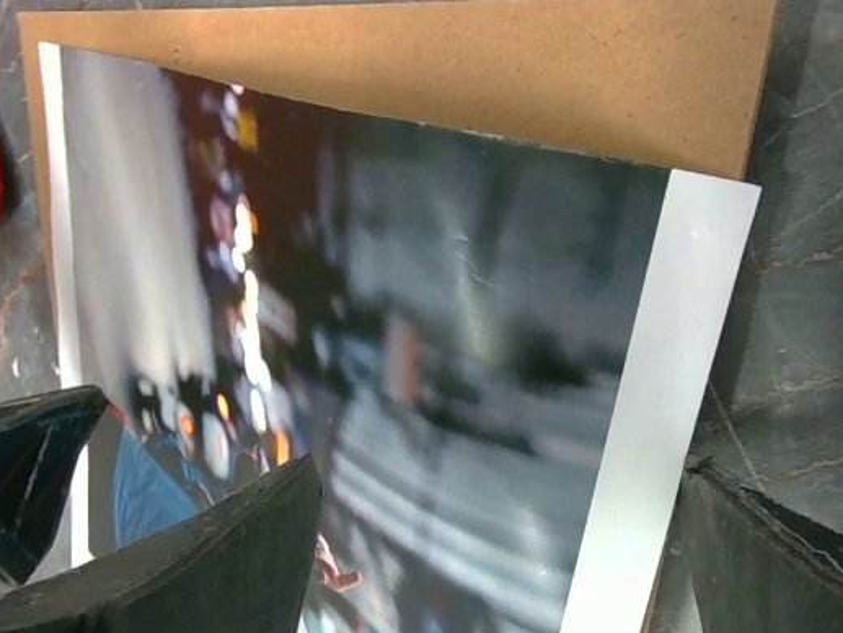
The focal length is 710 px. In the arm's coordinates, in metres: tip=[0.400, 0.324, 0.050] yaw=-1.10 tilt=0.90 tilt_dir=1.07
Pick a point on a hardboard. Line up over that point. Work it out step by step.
Hardboard: at (605, 77)
Going straight down, the gripper lands at: (547, 452)
Gap right in the image ≈ 0.009 m
Gap up in the image ≈ 0.083 m
Image right, in the arm's axes = (cos(yaw), sin(yaw)) = (cos(-1.10), sin(-1.10)) = (0.454, -0.891)
Image up, in the arm's axes = (-sin(yaw), cos(yaw)) = (0.891, 0.454)
Move = gap right × image right + gap up × image up = 0.009 × (0.454, -0.891) + 0.083 × (0.891, 0.454) = (0.078, 0.030) m
Target = tip + move = (0.400, 0.324) + (0.078, 0.030) = (0.478, 0.354) m
Distance to move = √(0.078² + 0.030²) = 0.084 m
Lined up before moving (within 0.02 m)? 0.084 ≥ 0.02, so no
